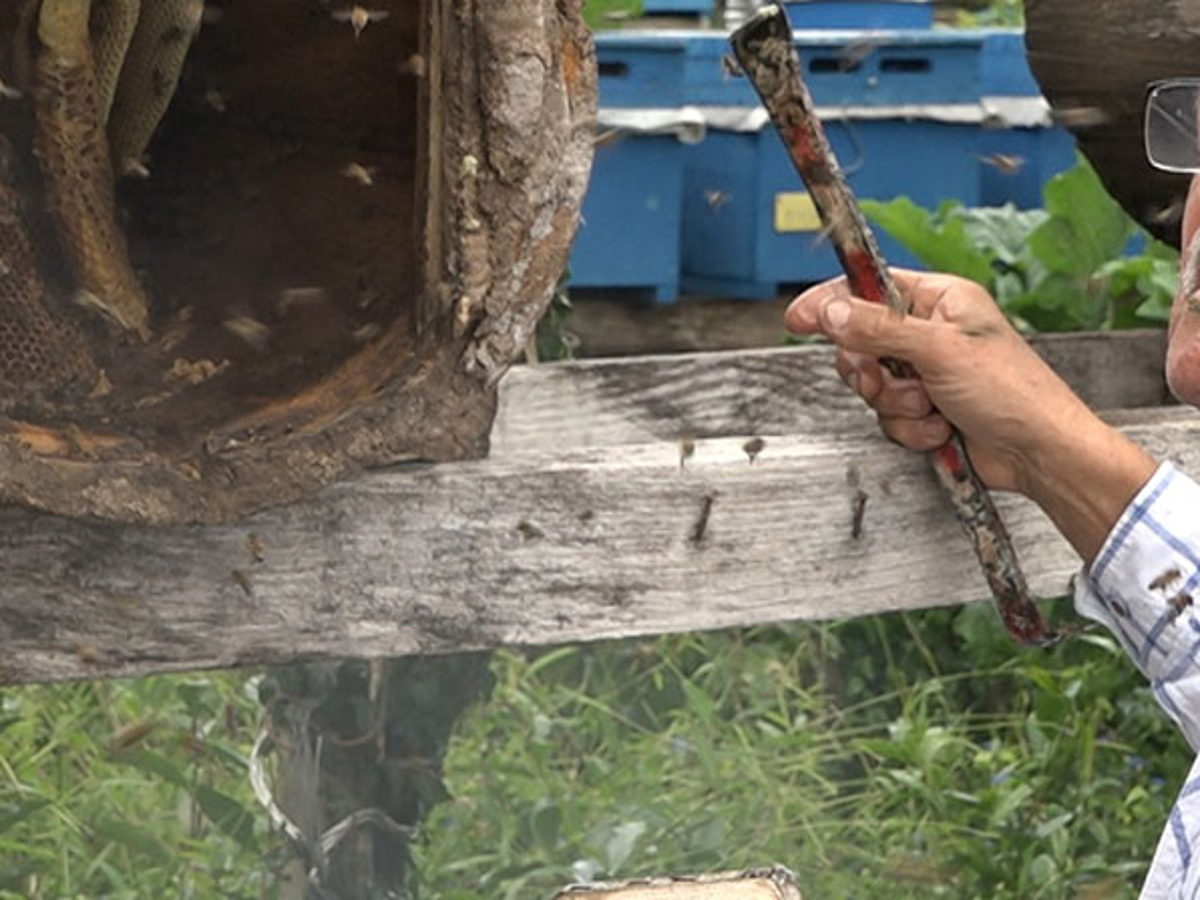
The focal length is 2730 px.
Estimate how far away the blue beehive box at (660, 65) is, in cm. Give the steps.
Opposite edges: (596, 71), (724, 71)
Actual size ≈ 31.8 cm
Size in pixels = 724 - 596 = 128 px
Distance = focal length · actual size / size in pixels = 2730 · 31.8 / 128 = 678.2 cm
